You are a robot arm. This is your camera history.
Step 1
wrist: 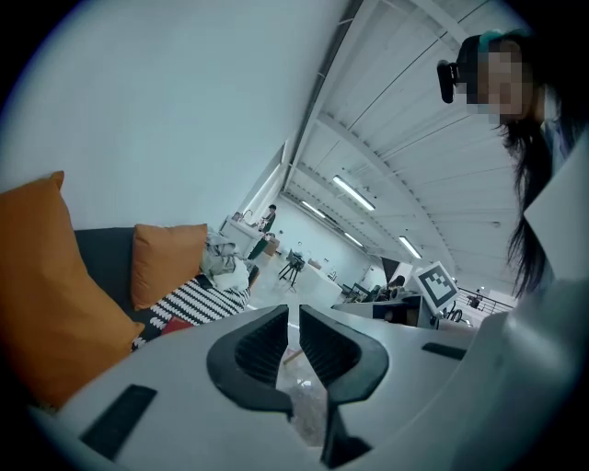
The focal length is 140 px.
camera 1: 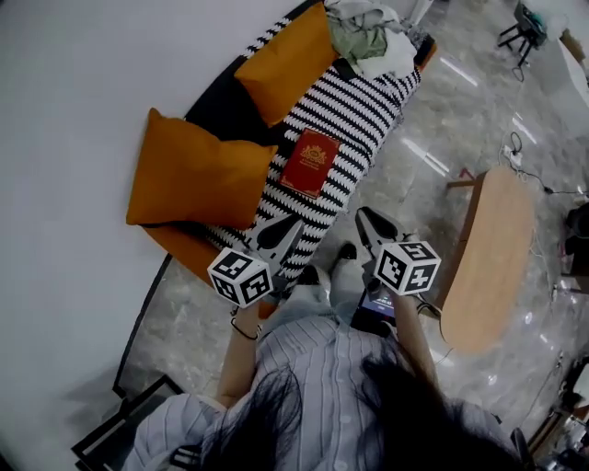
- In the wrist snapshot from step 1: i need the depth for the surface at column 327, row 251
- I'd say 4.60 metres.
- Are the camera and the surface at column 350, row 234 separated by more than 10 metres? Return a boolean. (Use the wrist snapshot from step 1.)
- false
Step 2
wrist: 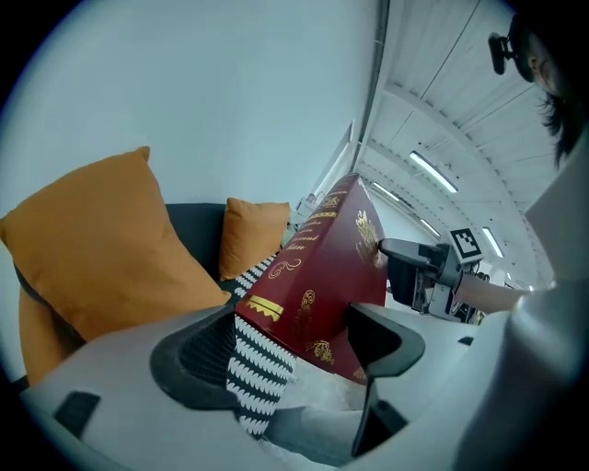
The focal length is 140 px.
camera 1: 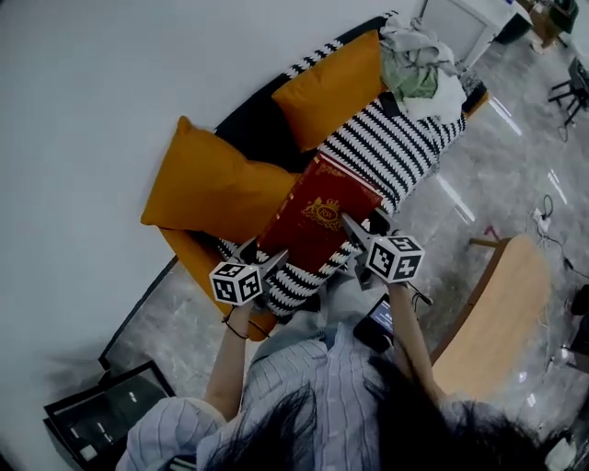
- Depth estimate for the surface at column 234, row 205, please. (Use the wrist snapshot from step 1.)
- Somewhere near 1.65 metres.
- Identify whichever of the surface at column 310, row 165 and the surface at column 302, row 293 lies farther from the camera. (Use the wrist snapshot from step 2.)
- Farther: the surface at column 310, row 165
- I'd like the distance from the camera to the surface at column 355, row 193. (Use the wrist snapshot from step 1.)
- About 2.78 metres.
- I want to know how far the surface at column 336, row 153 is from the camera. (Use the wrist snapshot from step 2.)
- The depth is 2.79 metres.
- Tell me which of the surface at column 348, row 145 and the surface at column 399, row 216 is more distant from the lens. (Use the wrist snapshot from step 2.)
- The surface at column 399, row 216 is further away.
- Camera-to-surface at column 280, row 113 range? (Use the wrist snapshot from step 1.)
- About 1.11 metres from the camera.
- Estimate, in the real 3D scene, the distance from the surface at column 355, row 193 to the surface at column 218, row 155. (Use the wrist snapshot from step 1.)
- The distance is about 2.74 metres.
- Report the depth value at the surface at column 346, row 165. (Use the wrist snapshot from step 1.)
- It's about 2.68 metres away.
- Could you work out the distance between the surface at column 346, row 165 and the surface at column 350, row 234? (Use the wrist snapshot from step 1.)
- It comes to 2.56 metres.
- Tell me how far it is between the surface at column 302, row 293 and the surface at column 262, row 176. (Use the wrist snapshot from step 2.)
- The distance is about 0.83 metres.
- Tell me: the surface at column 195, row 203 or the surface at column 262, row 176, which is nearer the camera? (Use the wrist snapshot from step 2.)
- That would be the surface at column 195, row 203.
